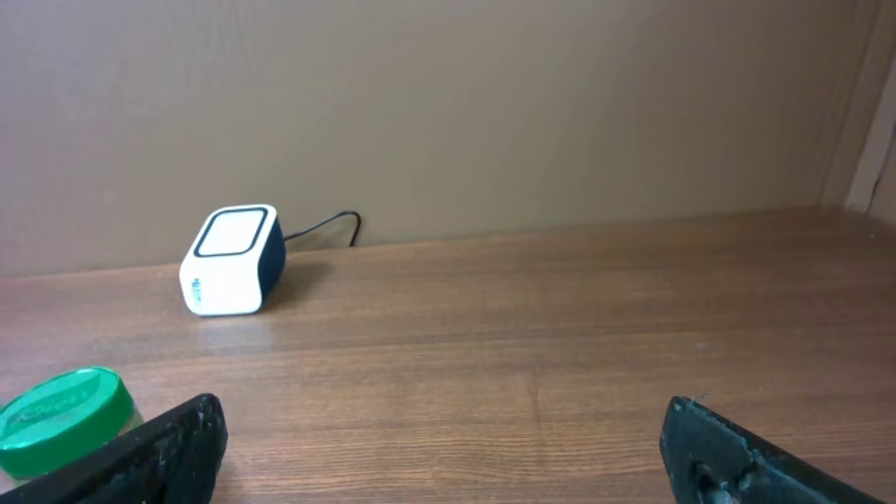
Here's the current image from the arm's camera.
[INFO] the jar @ (73, 413) sideways correction: 210mm to the left
[INFO] the jar @ (73, 413) along-axis offset from the gripper tips: 120mm
